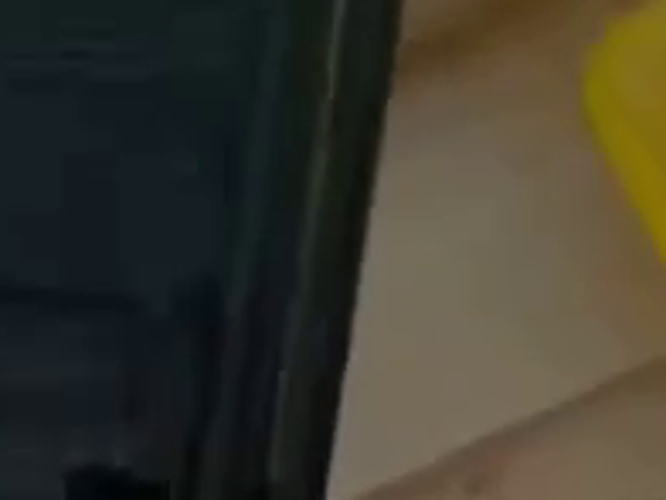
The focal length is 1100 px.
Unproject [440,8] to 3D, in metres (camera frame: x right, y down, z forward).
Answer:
(0.017, -0.042, 0.203)

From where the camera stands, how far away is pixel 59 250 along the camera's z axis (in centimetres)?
20.3

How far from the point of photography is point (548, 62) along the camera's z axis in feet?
0.69

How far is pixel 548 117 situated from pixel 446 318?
0.04 metres

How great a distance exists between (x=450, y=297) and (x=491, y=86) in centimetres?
4.1

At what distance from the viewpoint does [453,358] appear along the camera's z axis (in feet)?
0.74

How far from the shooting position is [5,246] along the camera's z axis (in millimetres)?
203

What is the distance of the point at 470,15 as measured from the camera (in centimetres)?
20.4

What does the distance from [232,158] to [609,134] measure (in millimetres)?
68

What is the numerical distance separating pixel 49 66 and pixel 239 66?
3.5 centimetres

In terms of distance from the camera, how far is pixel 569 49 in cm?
20.9

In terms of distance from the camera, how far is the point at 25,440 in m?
0.20

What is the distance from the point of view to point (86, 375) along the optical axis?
0.20 m

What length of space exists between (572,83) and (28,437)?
0.12 meters

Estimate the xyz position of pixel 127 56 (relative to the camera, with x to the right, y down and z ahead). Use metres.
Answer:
(-0.037, -0.035, 0.197)

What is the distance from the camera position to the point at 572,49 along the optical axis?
209mm

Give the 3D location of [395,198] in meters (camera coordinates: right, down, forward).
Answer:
(0.011, -0.009, 0.214)

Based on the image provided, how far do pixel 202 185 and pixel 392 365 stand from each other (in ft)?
0.18
